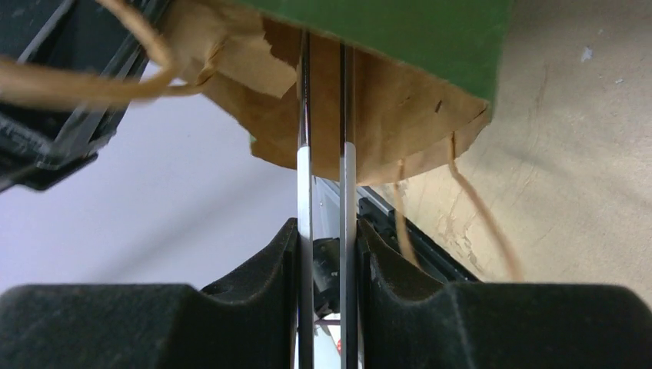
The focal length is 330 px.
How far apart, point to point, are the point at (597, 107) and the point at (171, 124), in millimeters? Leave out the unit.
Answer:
537
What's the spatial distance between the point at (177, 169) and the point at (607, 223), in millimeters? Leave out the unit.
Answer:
572
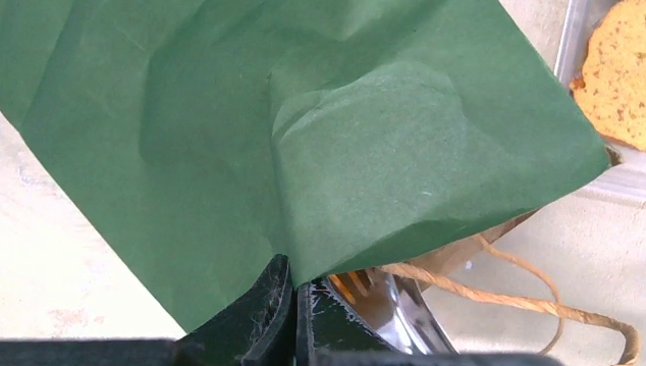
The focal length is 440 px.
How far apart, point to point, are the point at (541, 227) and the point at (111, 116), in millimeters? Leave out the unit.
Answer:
317
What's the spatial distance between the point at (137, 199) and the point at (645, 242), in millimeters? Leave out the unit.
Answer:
374
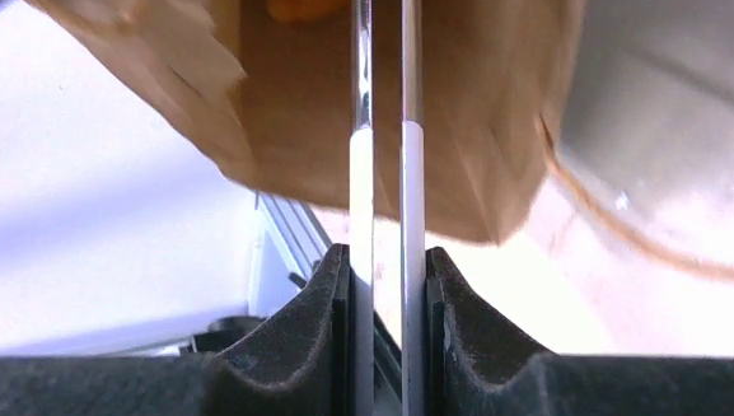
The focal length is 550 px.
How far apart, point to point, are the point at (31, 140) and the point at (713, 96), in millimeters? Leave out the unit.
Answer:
594
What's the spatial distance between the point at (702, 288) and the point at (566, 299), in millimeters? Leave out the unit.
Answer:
75
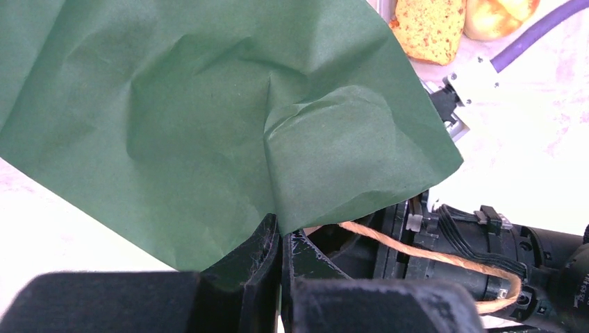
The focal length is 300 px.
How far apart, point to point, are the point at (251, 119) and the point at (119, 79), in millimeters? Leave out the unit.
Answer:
86
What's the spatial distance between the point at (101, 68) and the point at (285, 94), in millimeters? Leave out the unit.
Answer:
117
